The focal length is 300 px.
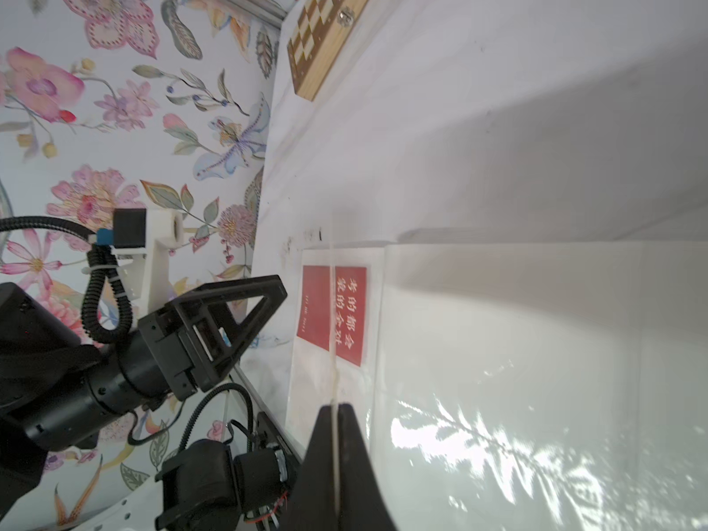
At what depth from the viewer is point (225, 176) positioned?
2.113ft

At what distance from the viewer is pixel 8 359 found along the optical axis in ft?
0.528

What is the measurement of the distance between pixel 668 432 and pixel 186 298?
0.911ft

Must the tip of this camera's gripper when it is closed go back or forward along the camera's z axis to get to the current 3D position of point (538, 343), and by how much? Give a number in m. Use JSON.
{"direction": "forward", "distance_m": 0.089}

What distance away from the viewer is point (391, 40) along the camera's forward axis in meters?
0.332

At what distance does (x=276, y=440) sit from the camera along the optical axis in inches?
17.67

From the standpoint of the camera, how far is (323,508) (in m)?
0.062

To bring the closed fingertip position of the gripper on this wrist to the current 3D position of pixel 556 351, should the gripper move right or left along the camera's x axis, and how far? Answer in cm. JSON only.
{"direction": "right", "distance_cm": 12.0}

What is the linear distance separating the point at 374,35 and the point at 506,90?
219 mm

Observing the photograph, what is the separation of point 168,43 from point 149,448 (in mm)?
778

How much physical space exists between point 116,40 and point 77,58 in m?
0.074

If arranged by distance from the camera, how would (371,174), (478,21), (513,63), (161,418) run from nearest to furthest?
(513,63) → (478,21) → (371,174) → (161,418)

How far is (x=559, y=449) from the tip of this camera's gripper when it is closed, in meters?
0.148

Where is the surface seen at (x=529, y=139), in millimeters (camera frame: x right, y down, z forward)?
(117, -80, 206)

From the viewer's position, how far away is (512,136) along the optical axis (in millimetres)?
215

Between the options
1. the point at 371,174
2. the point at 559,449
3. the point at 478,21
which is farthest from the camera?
the point at 371,174

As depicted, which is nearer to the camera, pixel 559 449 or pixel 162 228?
pixel 559 449

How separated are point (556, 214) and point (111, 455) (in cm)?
80.8

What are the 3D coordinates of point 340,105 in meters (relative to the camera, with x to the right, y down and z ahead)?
(-0.021, -0.211, 0.411)

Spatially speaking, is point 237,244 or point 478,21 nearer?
point 478,21

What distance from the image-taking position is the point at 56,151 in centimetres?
47.8

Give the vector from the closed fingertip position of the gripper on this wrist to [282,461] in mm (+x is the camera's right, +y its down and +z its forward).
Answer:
(-97, 211, 326)

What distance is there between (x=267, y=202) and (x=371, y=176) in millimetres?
359

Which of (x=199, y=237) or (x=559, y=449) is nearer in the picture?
(x=559, y=449)

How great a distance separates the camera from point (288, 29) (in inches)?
24.88

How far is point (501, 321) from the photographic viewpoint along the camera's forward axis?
0.669 feet

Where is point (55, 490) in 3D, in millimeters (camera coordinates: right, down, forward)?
(-549, 385, 520)
